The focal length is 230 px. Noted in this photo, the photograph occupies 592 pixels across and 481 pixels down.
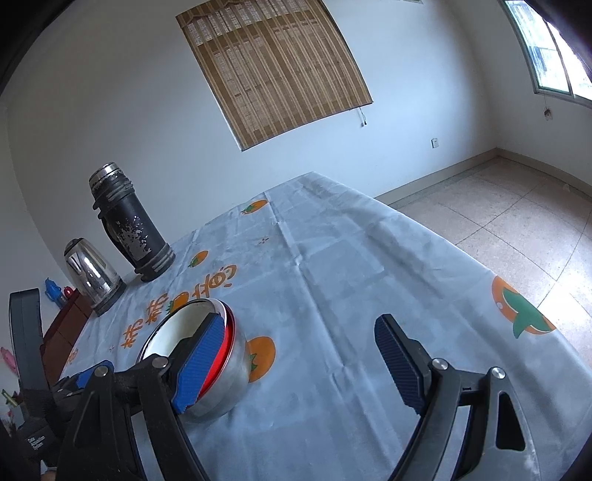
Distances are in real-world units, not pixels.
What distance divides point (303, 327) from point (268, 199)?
483 millimetres

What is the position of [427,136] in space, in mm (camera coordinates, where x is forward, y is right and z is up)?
(1761, 1276, 1171)

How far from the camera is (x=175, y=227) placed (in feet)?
5.72

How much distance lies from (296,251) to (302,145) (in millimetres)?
1572

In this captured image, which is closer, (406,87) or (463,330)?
(463,330)

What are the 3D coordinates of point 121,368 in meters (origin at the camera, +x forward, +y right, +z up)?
(0.258, -0.295, -0.190)

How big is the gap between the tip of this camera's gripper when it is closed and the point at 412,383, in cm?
7.5

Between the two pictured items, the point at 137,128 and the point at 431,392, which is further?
the point at 137,128

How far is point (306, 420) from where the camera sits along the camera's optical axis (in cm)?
13.9

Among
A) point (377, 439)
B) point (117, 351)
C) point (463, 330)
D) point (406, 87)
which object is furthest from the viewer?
point (406, 87)

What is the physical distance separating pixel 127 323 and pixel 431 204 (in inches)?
85.35

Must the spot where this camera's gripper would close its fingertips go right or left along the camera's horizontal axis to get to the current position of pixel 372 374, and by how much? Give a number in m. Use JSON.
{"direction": "right", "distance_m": 0.056}

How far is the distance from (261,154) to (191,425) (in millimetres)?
1761

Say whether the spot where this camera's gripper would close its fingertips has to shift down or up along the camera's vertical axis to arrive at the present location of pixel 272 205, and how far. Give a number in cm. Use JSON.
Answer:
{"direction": "up", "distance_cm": 16.1}

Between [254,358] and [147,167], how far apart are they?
6.227 feet

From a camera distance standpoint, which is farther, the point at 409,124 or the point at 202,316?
the point at 409,124

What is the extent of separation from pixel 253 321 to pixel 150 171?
184.1 cm

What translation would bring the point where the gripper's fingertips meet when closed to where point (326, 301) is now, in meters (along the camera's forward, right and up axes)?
(0.107, 0.029, -0.013)

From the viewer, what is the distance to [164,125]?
1341mm

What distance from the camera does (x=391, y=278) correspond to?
22.3 cm

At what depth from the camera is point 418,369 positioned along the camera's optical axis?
7.0cm

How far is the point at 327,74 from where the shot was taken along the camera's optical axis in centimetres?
140.2

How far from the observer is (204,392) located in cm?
12.4

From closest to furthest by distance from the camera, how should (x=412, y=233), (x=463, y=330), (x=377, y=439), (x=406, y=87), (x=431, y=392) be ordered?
1. (x=431, y=392)
2. (x=377, y=439)
3. (x=463, y=330)
4. (x=412, y=233)
5. (x=406, y=87)

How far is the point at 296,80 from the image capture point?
140.4cm

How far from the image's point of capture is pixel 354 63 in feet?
4.48

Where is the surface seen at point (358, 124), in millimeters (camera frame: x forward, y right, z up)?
(1641, 510, 1096)
